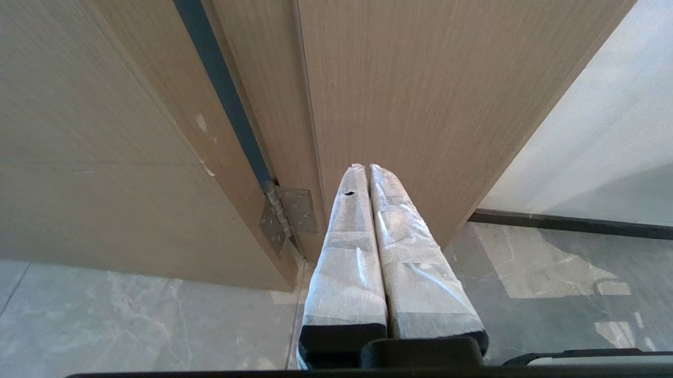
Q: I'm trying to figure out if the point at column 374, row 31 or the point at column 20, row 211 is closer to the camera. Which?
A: point at column 374, row 31
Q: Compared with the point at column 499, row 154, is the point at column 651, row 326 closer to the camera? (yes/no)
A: no
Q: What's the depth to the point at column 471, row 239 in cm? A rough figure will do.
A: 76
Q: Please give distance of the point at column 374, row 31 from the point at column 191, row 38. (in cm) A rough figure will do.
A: 12
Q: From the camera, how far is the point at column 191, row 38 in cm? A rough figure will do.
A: 23
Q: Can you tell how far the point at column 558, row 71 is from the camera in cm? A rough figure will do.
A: 22
